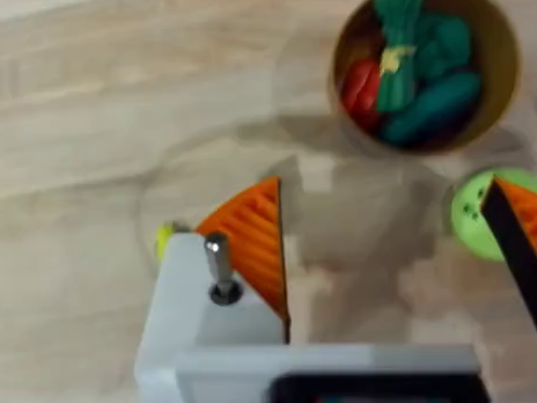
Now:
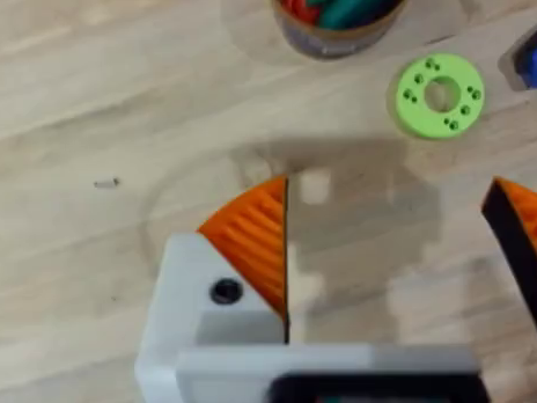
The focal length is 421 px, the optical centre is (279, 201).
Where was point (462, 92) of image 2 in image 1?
hidden
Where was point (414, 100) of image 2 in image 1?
[475, 216]
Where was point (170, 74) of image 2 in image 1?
[205, 148]
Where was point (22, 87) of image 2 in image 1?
[43, 140]
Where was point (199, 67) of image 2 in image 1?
[237, 144]
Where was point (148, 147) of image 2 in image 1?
[171, 227]
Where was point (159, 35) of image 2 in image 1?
[198, 102]
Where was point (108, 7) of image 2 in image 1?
[146, 63]
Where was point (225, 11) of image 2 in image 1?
[273, 84]
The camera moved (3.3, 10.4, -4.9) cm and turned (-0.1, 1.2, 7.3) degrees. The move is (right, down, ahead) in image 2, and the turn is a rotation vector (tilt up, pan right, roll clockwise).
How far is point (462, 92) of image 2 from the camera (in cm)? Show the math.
In image 1: hidden, so can't triangulate
Estimated depth: about 44.9 cm
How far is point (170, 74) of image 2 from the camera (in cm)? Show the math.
In image 1: (205, 148)
Lens distortion: small
Corrected for the turn = (205, 148) rotated by (0.1, -1.2, -7.3) degrees = (190, 157)
Shift in y = 157 - 74 = 83 px
Pixels from centre = 157 - 201 = -44 px
Depth = (focal length * move down - pixels from centre * move ahead) / shift = (421 * 10.4 - (-44) * (-4.9)) / 83 = (4378.4 - 215.6) / 83 = 4162.8 / 83 = 50.2 cm
